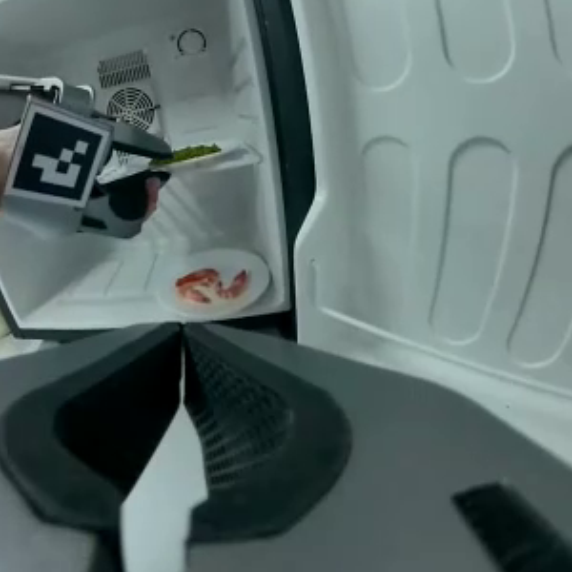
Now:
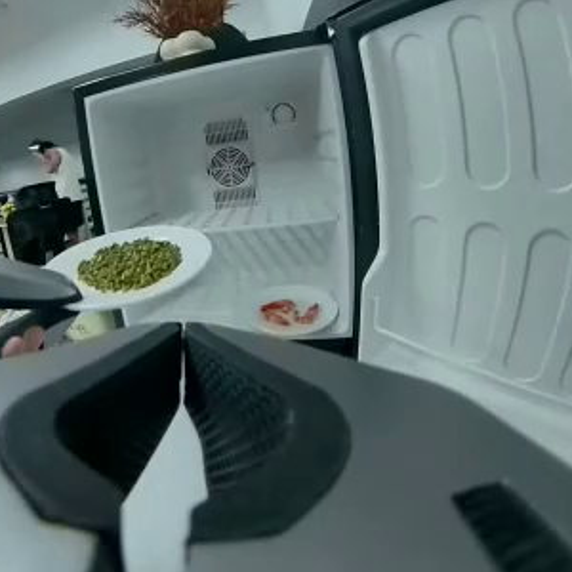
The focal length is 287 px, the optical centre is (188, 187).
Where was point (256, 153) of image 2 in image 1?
[161, 93]
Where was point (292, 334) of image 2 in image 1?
[219, 313]
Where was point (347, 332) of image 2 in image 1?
[284, 307]
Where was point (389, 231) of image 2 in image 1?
[329, 164]
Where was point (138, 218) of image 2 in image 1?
hidden
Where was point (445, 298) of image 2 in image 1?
[418, 257]
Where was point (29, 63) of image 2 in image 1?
out of view
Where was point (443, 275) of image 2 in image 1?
[414, 224]
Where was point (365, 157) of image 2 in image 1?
[285, 57]
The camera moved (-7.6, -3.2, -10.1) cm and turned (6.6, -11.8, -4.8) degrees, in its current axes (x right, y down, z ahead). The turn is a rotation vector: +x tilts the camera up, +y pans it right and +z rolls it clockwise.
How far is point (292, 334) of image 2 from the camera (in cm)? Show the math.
In image 1: (219, 313)
Lens distortion: too large to triangulate
Depth ≈ 39.4 cm
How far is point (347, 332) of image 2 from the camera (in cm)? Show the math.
In image 1: (284, 307)
Lens distortion: too large to triangulate
Depth ≈ 37.2 cm
